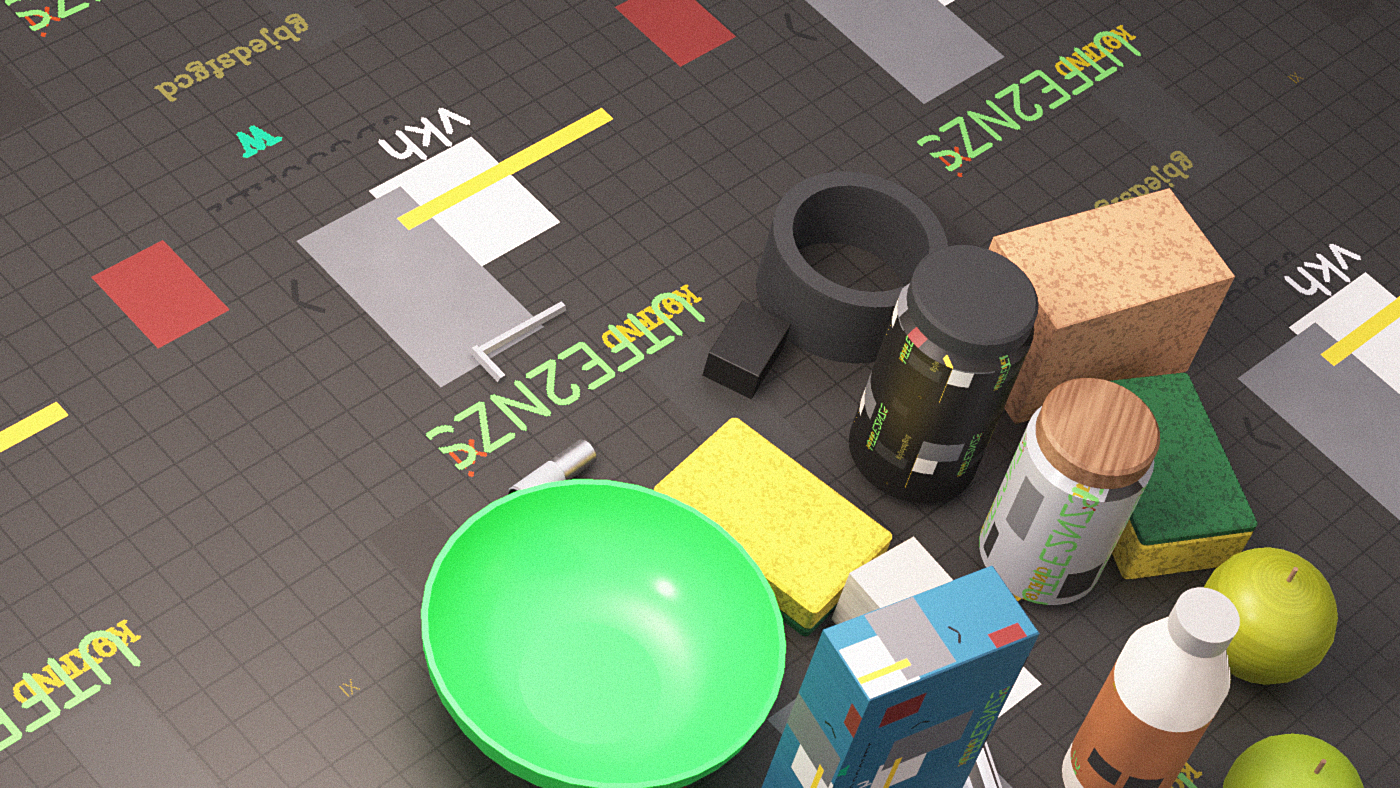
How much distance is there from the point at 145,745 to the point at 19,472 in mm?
168

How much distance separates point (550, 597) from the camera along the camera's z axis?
139.1 centimetres

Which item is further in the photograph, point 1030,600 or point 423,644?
point 1030,600

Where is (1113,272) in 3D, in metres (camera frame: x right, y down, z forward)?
(0.219, -0.064, 1.492)

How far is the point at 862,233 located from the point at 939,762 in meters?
0.396

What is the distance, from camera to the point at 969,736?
1267 millimetres

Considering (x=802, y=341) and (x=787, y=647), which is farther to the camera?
(x=802, y=341)

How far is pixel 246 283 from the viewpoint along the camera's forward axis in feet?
4.881

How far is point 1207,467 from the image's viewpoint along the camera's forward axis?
1480 millimetres

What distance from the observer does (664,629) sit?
139.3 centimetres

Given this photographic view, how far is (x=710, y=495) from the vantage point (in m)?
1.426

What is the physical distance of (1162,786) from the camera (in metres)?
1.354

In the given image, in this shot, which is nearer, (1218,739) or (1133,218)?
(1218,739)

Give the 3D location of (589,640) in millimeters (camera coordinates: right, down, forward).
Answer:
(-54, 121, 1383)

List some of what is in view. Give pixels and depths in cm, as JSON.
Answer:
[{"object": "battery", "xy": [560, 466], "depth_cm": 143.3}]

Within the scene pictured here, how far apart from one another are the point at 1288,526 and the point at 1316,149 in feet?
0.965

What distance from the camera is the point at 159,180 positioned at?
1.521 meters

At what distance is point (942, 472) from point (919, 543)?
57 millimetres
